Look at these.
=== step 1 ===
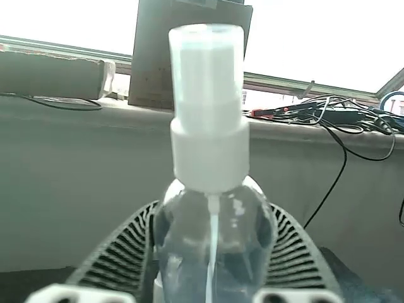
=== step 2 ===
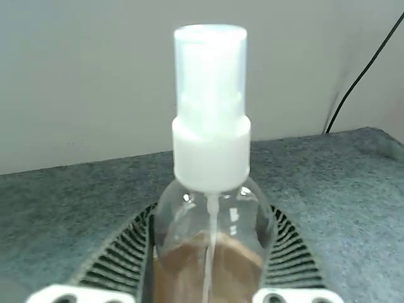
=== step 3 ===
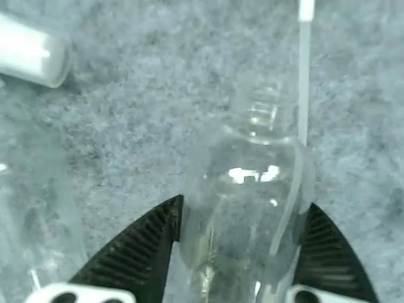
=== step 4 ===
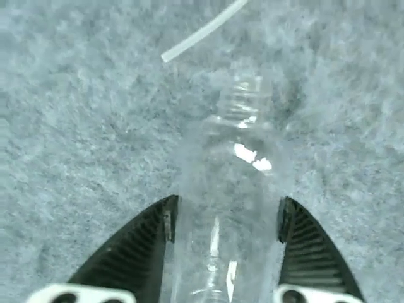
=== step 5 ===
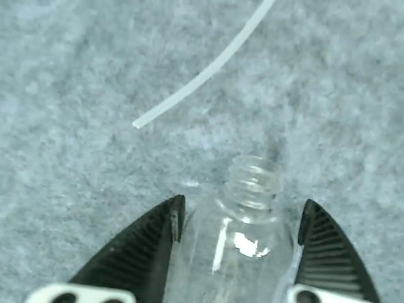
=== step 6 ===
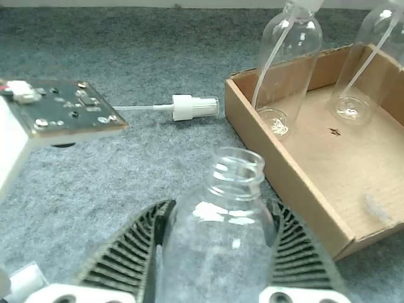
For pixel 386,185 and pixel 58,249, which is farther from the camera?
pixel 386,185
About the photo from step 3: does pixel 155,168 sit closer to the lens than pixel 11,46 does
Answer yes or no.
no
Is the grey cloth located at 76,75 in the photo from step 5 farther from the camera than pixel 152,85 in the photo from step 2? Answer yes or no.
no
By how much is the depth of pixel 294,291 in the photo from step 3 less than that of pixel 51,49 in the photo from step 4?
0.038 meters
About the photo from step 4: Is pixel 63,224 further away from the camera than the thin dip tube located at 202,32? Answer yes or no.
yes
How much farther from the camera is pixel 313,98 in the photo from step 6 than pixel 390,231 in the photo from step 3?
0.161 meters
